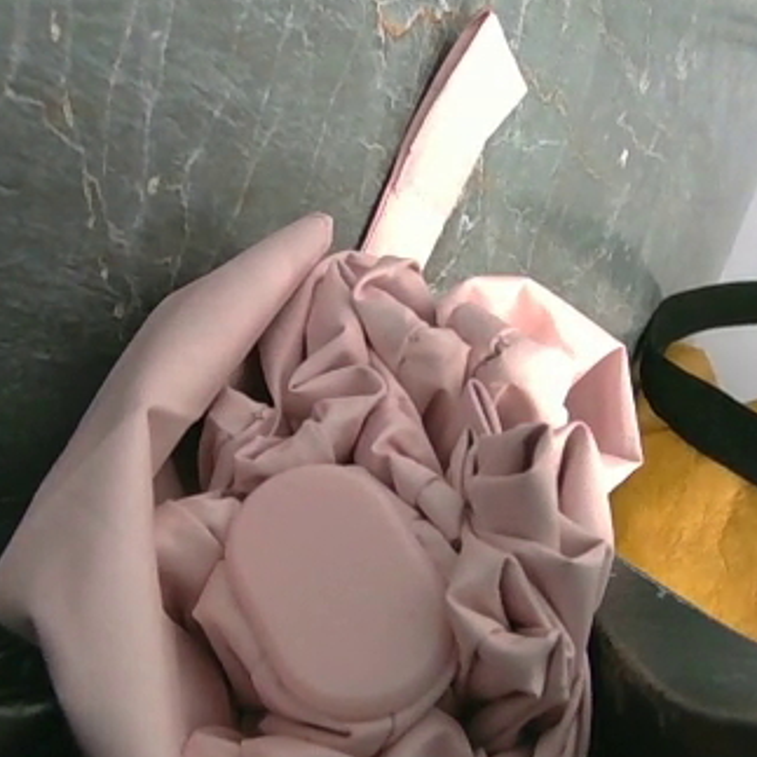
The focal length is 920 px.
In the real world, the longest dimension of the oval pink end cap is about 2.5 centimeters.
The oval pink end cap is roughly 1.7 centimeters across.
Along the camera's viewing axis, the narrow pink strap is 17.0 centimeters out.
